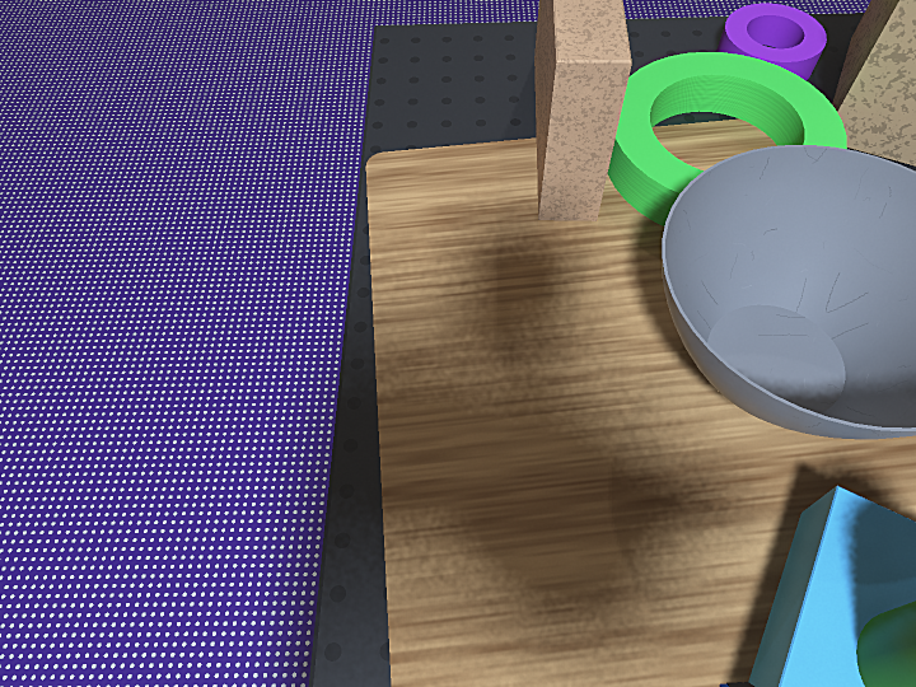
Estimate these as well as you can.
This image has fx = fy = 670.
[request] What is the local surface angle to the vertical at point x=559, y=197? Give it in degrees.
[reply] 0
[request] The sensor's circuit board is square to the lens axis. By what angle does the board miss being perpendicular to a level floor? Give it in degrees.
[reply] 58
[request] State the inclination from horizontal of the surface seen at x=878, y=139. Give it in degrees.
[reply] 90
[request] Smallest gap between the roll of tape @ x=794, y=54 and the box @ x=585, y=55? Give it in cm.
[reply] 8
